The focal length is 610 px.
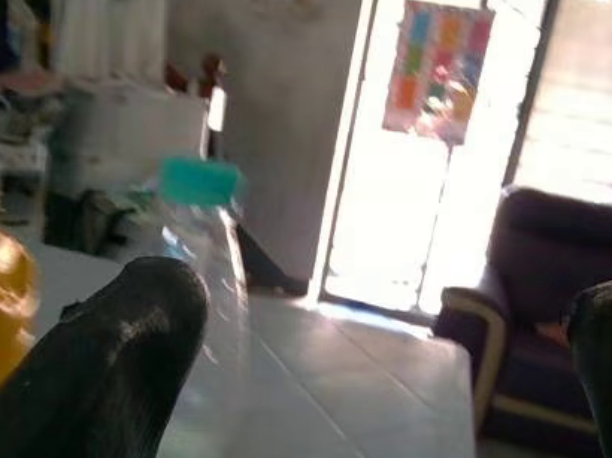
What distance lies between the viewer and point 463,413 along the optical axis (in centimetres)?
53.0

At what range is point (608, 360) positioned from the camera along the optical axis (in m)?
0.085

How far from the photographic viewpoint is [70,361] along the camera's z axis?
0.065 m

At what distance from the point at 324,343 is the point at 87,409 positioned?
1.941 feet

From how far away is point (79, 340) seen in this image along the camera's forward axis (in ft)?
0.223

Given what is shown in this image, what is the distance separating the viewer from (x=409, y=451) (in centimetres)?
44.5

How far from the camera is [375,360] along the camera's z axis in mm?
624

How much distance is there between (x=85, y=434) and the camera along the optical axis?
6.1 centimetres

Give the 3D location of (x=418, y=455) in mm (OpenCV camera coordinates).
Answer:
(85, 171, 443)

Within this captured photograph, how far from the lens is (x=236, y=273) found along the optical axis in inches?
9.21

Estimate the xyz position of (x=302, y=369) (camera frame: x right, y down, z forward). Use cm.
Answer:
(-0.3, 13.3, 56.9)

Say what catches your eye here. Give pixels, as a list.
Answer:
- clear bottle (202, 182)
